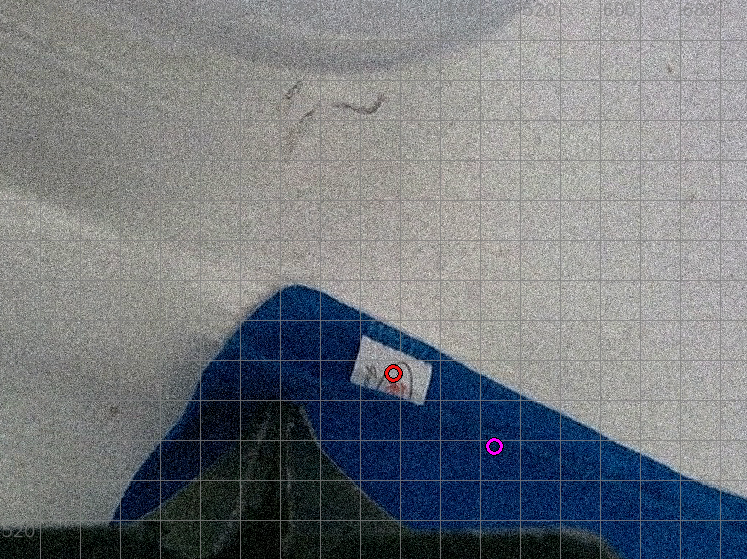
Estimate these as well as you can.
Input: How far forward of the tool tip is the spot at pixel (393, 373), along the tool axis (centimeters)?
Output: Estimated 1.8 centimetres.
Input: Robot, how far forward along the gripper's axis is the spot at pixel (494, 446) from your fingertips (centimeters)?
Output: About 0.6 centimetres, forward only.
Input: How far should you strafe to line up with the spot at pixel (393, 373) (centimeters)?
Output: Close to 3.1 centimetres to the right.
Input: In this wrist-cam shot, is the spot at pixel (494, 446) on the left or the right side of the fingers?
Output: Hmm, right.
